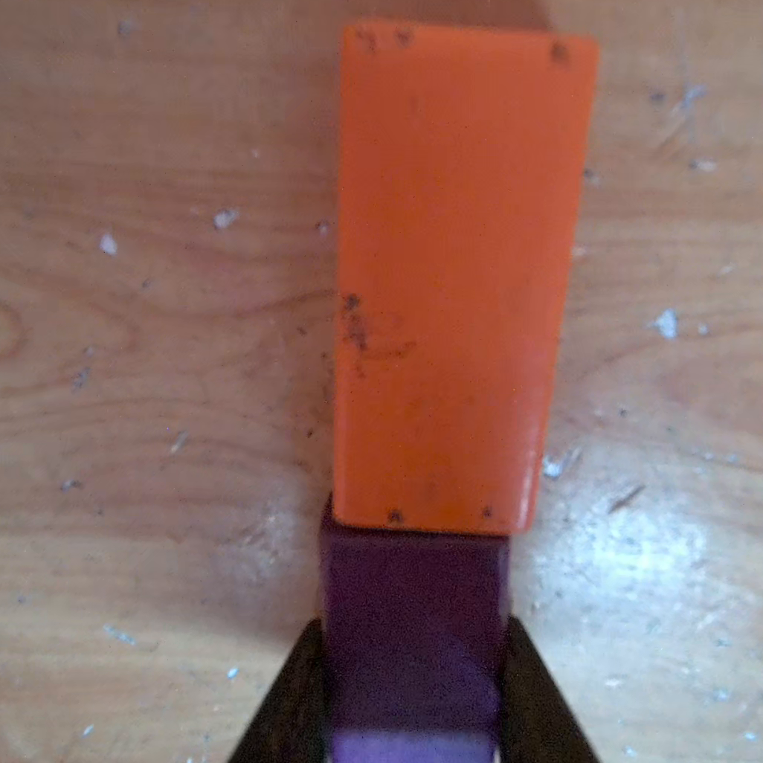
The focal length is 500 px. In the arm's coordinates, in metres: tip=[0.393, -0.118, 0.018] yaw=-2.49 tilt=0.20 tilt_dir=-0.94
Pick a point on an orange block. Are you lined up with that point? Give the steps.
Orange block: at (460, 464)
Spot straight below the gripper: (413, 643)
Offset right in the picture ≈ 0.006 m
Offset up in the picture ≈ 0.043 m
Picture right, in the arm's axes = (cos(yaw), sin(yaw)) = (cos(-2.49), sin(-2.49)) = (-0.795, -0.606)
Picture up, in the arm's axes = (-sin(yaw), cos(yaw)) = (0.606, -0.795)
Move = offset right * picture right + offset up * picture up = 0.006 * (-0.795, -0.606) + 0.043 * (0.606, -0.795) = (0.021, -0.038) m
New position = tip + move = (0.393, -0.118) + (0.021, -0.038) = (0.414, -0.156) m
Length of the move = sqrt(0.021^2 + (-0.038)^2) = 0.043 m
Lined up (within 0.02 m)? 0.043 >= 0.02, so no
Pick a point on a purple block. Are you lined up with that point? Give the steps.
Purple block: at (416, 591)
Spot straight below the gripper: (413, 643)
Offset right in the picture ≈ 0.001 m
Offset up in the picture ≈ 0.022 m
Picture right, in the arm's axes = (cos(yaw), sin(yaw)) = (cos(-2.49), sin(-2.49)) = (-0.795, -0.606)
Picture up, in the arm's axes = (-sin(yaw), cos(yaw)) = (0.606, -0.795)
Move = offset right * picture right + offset up * picture up = 0.001 * (-0.795, -0.606) + 0.022 * (0.606, -0.795) = (0.013, -0.018) m
New position = tip + move = (0.393, -0.118) + (0.013, -0.018) = (0.406, -0.136) m
Length of the move = sqrt(0.013^2 + (-0.018)^2) = 0.022 m
Lined up (within 0.02 m)? 0.022 >= 0.02, so no
